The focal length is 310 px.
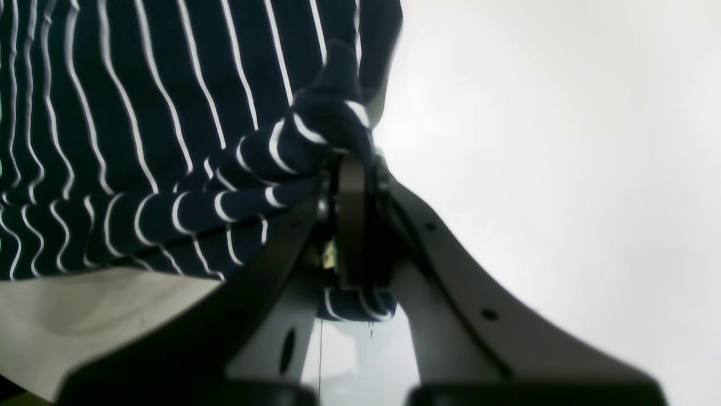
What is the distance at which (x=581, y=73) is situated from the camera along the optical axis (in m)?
0.209

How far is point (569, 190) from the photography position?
21.4 centimetres

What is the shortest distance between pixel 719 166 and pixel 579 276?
0.379 ft

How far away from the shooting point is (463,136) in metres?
0.220

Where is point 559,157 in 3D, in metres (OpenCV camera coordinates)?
(0.137, -0.032, 0.213)

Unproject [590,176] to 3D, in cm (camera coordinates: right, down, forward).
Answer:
(15.7, -1.9, 21.1)

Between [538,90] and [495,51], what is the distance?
0.132 ft

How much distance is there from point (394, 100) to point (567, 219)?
0.487 ft

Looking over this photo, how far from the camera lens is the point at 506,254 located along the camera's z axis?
0.732 ft

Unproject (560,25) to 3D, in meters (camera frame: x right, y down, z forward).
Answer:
(0.136, -0.121, 0.209)

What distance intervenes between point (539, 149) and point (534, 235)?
2.40 inches

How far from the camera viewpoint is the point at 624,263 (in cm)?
21.3

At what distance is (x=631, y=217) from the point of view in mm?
210

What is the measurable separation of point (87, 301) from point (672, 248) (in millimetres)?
459

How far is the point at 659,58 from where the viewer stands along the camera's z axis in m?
0.204

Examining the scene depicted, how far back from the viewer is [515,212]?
0.219m

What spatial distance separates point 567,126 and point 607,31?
69 millimetres

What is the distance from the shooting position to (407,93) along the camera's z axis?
22.4 cm
